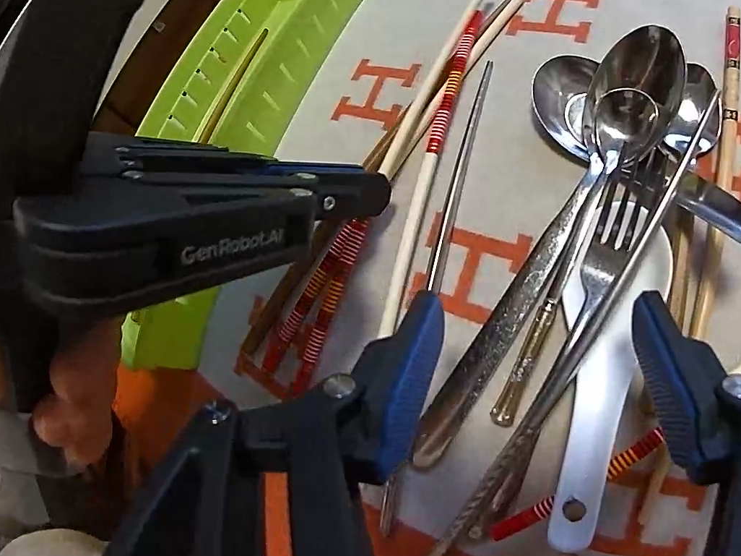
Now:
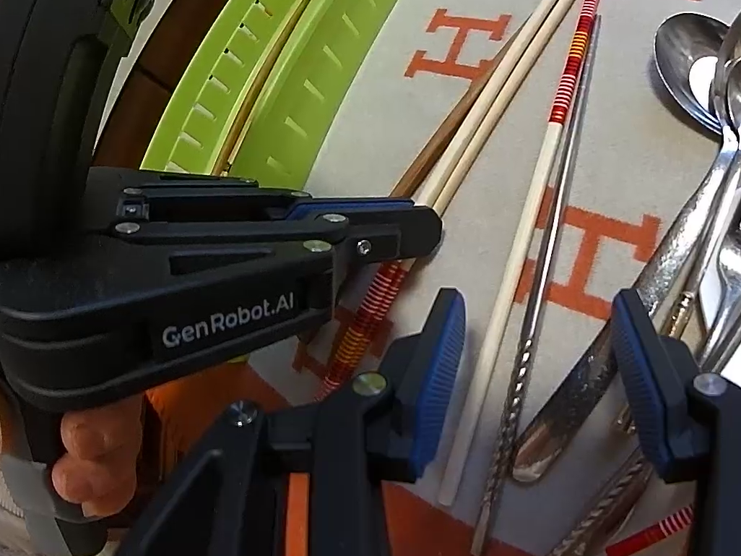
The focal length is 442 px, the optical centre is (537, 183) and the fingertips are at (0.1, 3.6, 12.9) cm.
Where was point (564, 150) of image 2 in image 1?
[453, 180]
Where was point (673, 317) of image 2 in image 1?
[537, 320]
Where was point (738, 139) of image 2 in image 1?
[603, 164]
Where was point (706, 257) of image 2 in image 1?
[569, 267]
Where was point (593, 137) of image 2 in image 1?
[479, 168]
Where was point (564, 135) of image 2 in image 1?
[455, 167]
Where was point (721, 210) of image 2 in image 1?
[583, 227]
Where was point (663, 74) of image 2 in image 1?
[538, 110]
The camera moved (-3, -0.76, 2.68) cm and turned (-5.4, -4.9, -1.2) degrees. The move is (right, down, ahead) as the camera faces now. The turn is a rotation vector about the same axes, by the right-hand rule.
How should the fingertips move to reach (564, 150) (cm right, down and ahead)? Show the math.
Same point in image 1: (453, 180)
Lens distortion: small
Corrected for the turn = (453, 180) rotated by (5.4, 4.9, 1.2) degrees = (492, 137)
Parallax in x = 492 − 564 = -72 px
Pixels from centre = 492 − 537 = -45 px
Depth = (focal length × move right − pixels from centre × move ahead) ÷ parallax = (442 × (-3) − (-45) × 2.68) ÷ (-72) = (-1326 − (-120.6)) ÷ (-72) = -1205.4 ÷ (-72) = 16.7 cm
Right of the camera = (x − centre x) × depth ÷ focal length = (564 − 537) × 16.7 ÷ 442 = 1.0 cm
Down from the camera = (y − centre y) × depth ÷ focal length = (150 − 183) × 16.7 ÷ 442 = -1.2 cm
Offset = (right, down, depth) − fingertips = (1.0, -1.2, 16.7) − (0.1, 3.6, 12.9) = (0.9, -4.8, 3.8) cm
Would closing now pinch that exact spot? no
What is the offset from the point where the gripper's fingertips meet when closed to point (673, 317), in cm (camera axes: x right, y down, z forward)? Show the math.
Same point in image 1: (537, 320)
Lens distortion: too large to triangulate
Depth by eye ≈ 13.0 cm
Right of the camera ≈ 4.3 cm
Down from the camera ≈ 4.2 cm
Offset = (right, down, depth) − fingertips = (4.3, 4.2, 13.0) − (0.1, 3.6, 12.9) = (4.2, 0.6, 0.1) cm
Would closing now pinch that exact spot? maybe
